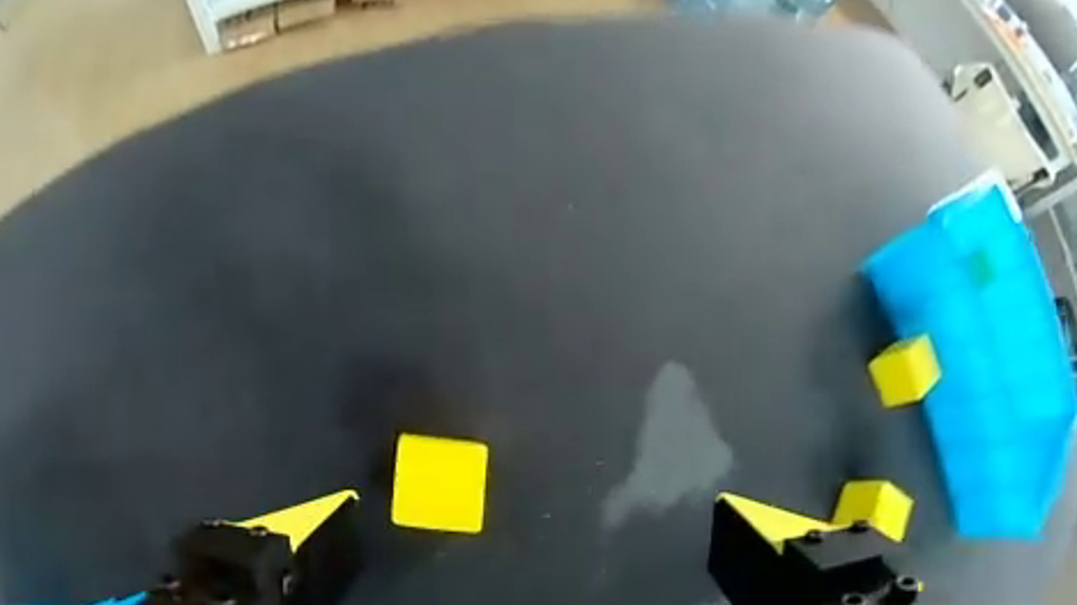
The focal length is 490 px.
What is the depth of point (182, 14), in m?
1.000
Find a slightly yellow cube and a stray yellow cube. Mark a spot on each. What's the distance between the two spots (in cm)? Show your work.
Slightly yellow cube: pixel (905, 371), depth ≈ 21.5 cm
Stray yellow cube: pixel (438, 488), depth ≈ 15.1 cm
Offset in the image plane ≈ 24.3 cm
Depth offset = 21.5 − 15.1 = 6.4 cm
Distance = √(offset in the image plane² + depth offset²) = √(24.3² + 6.4²) = 25.1 cm
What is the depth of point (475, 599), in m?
0.167
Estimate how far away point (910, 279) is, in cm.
22.6
